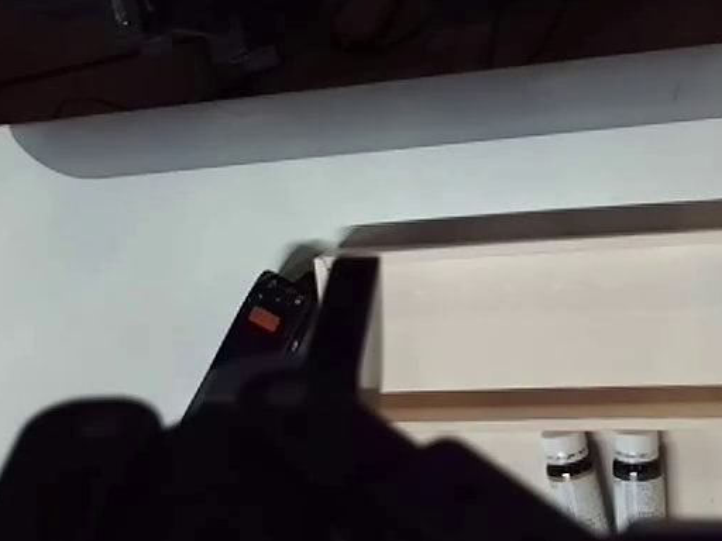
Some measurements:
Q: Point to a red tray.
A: The camera can't see the red tray from here.
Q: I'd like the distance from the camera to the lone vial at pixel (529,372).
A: I can't spot any lone vial.
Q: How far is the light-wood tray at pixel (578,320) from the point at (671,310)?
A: Close to 4.6cm.
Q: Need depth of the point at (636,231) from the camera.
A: 48.9cm, roughly.
